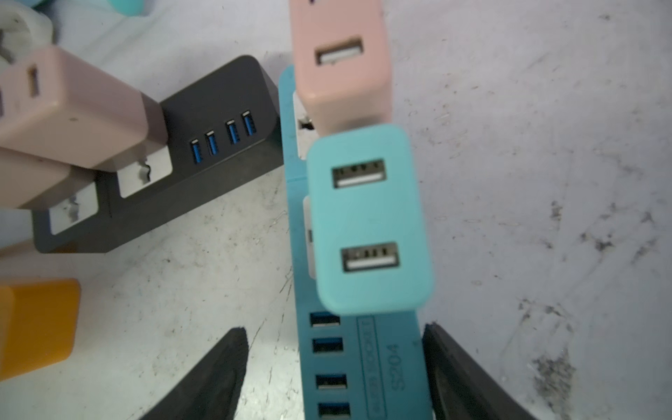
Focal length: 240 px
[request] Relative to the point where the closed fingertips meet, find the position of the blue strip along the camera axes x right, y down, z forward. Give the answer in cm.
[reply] [2.0, 0.1, -1.4]
